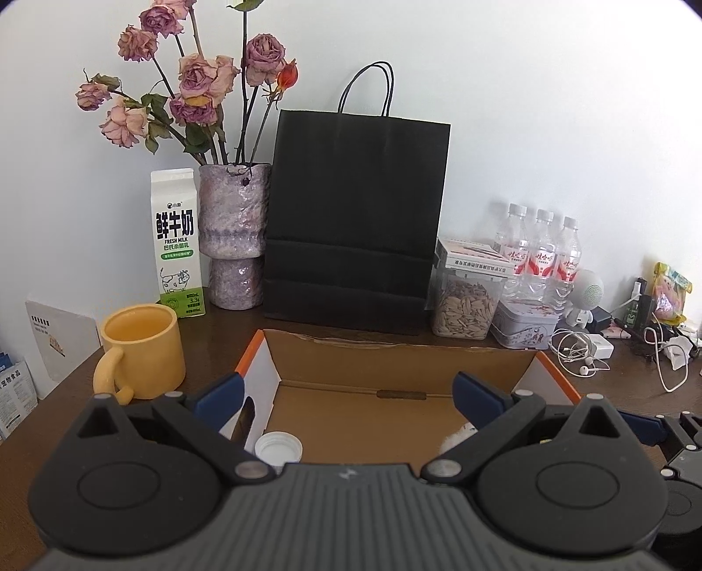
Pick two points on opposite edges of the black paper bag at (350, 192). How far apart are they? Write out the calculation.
Actual size ≈ 24.6 cm
Edge pixels: (270, 182), (440, 205)
Size in pixels = √((440 - 270)² + (205 - 182)²) = 172 px
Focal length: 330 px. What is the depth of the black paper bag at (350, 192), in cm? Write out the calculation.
Depth = focal length · actual size / size in pixels = 330 · 24.6 / 172 = 47.2 cm
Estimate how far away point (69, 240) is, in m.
0.613
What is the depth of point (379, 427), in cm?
31.2
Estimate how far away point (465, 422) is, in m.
0.323
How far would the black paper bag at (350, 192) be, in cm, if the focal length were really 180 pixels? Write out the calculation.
Depth = focal length · actual size / size in pixels = 180 · 24.6 / 172 = 25.7 cm
